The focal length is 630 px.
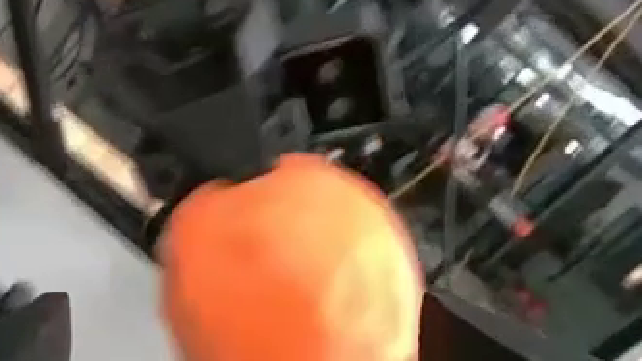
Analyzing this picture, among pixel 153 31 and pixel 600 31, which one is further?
pixel 600 31

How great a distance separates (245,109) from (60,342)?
98 millimetres

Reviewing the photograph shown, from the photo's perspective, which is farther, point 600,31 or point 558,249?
point 558,249

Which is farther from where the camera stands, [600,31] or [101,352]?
[600,31]

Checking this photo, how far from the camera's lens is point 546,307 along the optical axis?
4996mm

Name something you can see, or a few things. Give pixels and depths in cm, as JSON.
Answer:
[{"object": "orange", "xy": [290, 292], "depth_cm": 14.5}]

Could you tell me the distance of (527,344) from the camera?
8.8 centimetres

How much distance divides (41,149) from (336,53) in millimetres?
410

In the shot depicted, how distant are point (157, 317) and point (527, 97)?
4.187 m

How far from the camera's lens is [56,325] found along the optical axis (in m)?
0.089

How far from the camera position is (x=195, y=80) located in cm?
19.2

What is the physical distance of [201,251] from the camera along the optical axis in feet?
0.497

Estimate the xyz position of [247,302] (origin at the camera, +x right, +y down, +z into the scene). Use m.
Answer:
(-0.017, 0.028, 0.146)

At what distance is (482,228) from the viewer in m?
4.431

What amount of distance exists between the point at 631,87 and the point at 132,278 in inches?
174.24

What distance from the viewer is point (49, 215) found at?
21.41 inches

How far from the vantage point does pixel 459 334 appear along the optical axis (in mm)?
96

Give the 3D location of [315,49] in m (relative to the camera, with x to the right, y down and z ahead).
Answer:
(-0.004, -0.053, 0.263)
